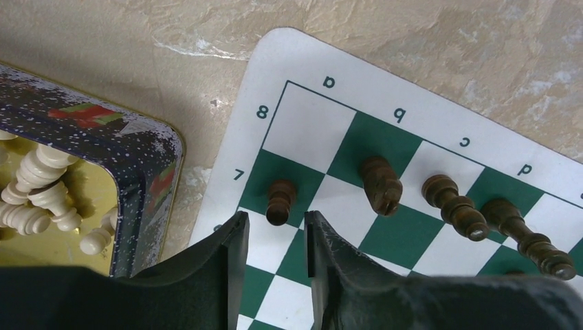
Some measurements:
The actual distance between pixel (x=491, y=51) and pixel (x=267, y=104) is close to 11 cm.
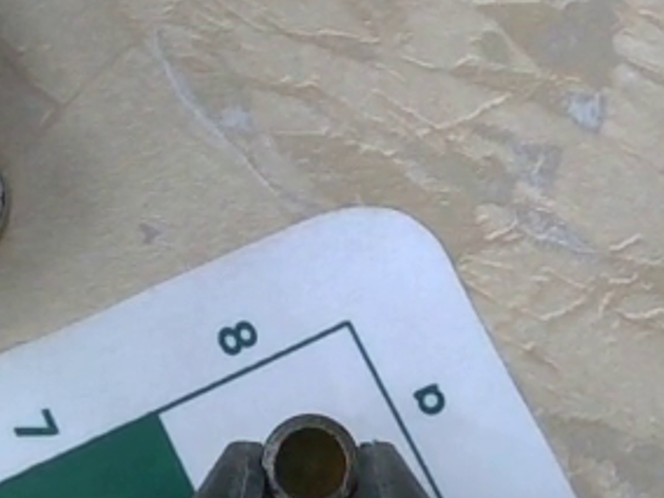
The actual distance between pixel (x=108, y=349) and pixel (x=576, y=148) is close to 10 cm.
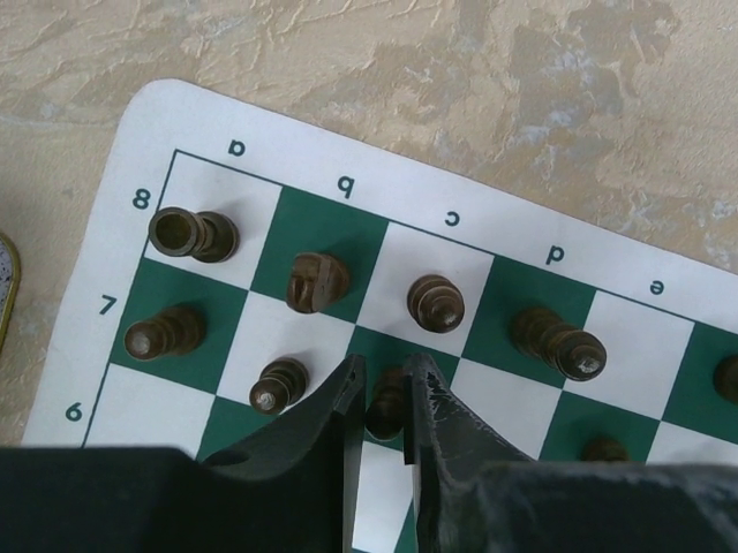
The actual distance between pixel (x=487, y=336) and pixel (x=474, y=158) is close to 6 cm.
